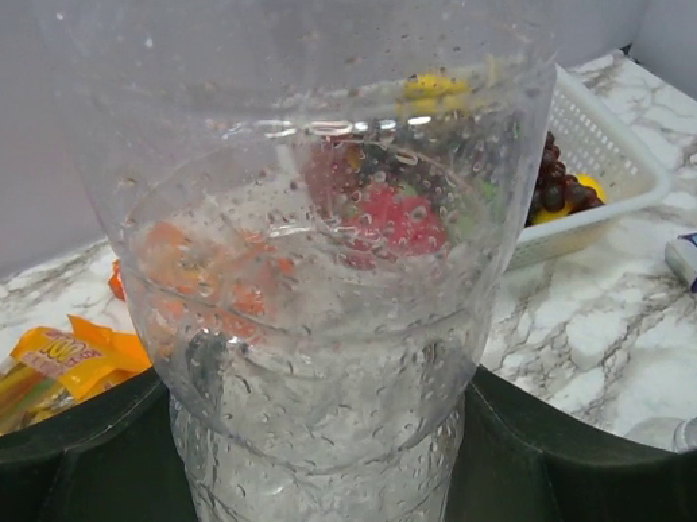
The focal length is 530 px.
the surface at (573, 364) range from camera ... 49.9 cm.
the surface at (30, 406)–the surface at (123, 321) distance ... 16.9 cm.
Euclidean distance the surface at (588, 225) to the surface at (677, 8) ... 51.6 cm.
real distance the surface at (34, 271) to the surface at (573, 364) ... 59.4 cm.
